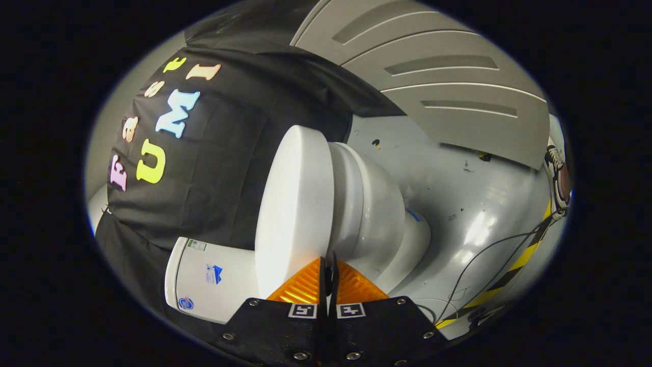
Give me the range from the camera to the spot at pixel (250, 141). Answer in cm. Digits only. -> 97.5
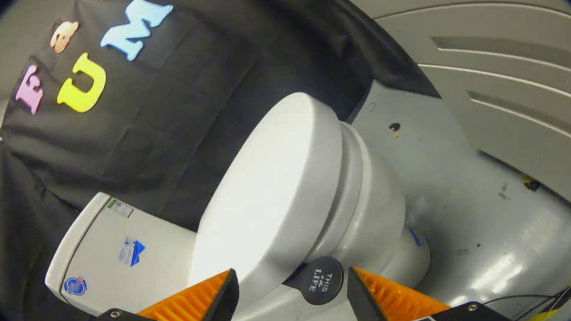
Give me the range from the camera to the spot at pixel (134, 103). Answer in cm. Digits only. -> 96.3
